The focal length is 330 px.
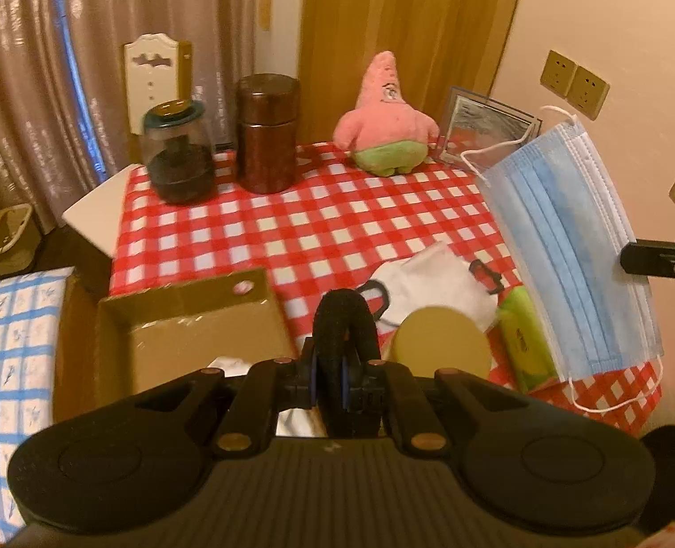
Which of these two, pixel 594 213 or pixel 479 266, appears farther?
pixel 479 266

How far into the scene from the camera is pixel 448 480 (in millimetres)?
50

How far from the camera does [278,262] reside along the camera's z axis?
1.541 ft

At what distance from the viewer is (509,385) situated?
37.8 cm

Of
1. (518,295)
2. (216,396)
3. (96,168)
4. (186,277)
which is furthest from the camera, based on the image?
(96,168)

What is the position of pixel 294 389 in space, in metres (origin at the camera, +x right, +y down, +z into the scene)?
(-0.013, 0.035, 0.097)

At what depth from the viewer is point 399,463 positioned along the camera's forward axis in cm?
5.6

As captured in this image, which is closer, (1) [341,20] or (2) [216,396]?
(2) [216,396]

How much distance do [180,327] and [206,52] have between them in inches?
48.09

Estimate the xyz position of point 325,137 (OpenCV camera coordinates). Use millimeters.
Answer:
(-24, -295, 675)

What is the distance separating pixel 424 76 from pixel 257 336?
0.631 m

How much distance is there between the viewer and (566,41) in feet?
1.401

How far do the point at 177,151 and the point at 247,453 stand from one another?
505mm

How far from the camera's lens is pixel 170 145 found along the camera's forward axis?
435 mm

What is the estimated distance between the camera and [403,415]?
6.9 cm

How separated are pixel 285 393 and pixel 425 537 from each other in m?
0.065

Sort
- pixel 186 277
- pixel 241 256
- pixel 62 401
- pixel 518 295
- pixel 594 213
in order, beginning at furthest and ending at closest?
pixel 62 401 > pixel 241 256 > pixel 186 277 > pixel 518 295 > pixel 594 213

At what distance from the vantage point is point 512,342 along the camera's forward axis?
15.32 inches

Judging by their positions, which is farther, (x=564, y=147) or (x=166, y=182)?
(x=166, y=182)

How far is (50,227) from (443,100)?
192.9cm

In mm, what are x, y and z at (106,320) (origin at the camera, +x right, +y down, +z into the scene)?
(-269, 57, 317)

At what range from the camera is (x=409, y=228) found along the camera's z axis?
0.540 metres

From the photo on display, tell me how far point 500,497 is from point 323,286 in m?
0.415
